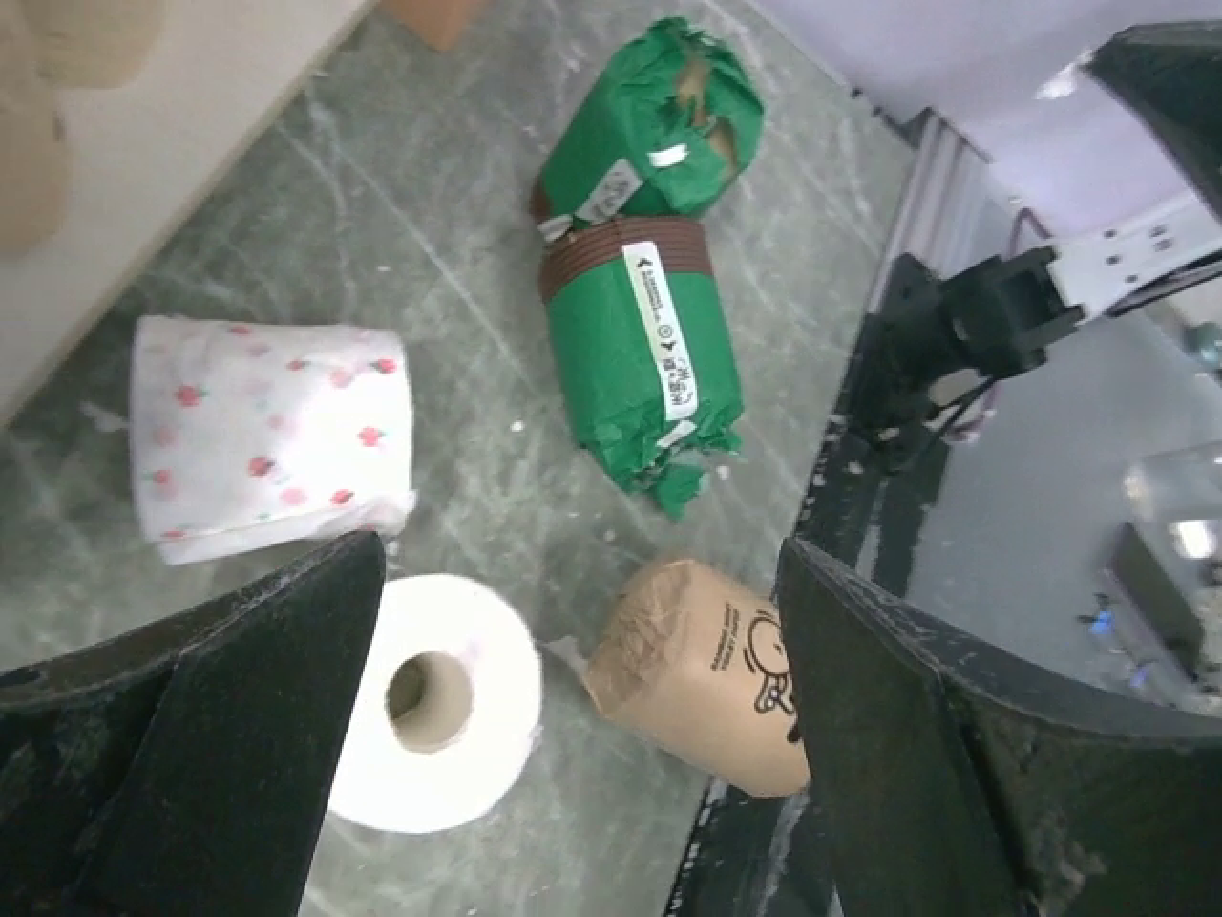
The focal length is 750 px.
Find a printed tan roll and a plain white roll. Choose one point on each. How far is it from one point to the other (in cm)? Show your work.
Printed tan roll: pixel (690, 667), depth ≈ 39.3 cm
Plain white roll: pixel (451, 663), depth ≈ 33.1 cm
Gap in the image plane ≈ 11.4 cm
Depth gap = 39.3 − 33.1 = 6.2 cm
Total distance = √(gap in the image plane² + depth gap²) = √(11.4² + 6.2²) = 13.0 cm
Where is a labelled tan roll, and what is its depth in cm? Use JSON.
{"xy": [31, 128], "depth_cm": 29.1}
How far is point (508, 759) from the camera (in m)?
0.328
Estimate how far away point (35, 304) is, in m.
0.331
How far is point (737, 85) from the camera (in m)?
0.450
